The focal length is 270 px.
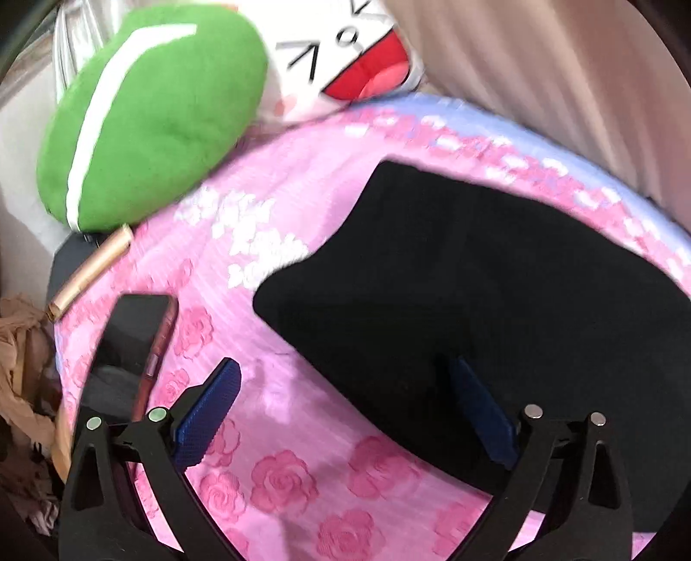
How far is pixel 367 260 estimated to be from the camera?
0.160m

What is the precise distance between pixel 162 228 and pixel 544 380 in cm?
36.4

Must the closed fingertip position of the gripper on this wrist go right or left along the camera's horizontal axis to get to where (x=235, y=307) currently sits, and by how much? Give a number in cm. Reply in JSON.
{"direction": "left", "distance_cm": 7.4}

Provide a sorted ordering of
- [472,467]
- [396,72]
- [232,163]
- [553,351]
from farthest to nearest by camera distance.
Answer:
1. [396,72]
2. [232,163]
3. [553,351]
4. [472,467]

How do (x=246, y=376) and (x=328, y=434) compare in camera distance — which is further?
(x=246, y=376)

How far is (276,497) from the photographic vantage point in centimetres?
9.7

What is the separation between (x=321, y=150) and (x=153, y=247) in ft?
0.744

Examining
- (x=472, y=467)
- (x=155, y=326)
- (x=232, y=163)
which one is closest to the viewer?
(x=472, y=467)

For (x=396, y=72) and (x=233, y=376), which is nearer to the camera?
(x=233, y=376)

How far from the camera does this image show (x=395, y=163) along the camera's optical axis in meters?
0.198

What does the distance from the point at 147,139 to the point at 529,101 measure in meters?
0.532

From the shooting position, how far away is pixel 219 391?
9.0 cm

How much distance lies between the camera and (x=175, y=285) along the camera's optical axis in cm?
19.0

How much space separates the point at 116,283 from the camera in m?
0.204

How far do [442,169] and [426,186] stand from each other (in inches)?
3.96

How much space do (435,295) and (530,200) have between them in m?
0.130

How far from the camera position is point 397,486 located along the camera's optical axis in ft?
0.321

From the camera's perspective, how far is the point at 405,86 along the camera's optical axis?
0.390m

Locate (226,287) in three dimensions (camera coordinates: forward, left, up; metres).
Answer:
(0.181, 0.086, -0.005)

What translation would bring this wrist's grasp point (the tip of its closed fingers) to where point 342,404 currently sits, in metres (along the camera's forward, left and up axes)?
(-0.004, 0.001, -0.030)

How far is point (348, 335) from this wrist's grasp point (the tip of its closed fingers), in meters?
0.008

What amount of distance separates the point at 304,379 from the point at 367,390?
3.6 cm

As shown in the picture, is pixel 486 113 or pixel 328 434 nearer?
pixel 328 434

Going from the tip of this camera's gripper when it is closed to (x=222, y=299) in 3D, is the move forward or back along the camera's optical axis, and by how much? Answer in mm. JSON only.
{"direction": "forward", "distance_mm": 44}

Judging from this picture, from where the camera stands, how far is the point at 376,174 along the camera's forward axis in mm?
198

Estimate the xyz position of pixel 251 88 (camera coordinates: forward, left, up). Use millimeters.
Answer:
(240, 109, 227)

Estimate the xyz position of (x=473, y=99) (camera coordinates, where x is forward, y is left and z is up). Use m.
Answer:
(0.358, -0.236, 0.330)
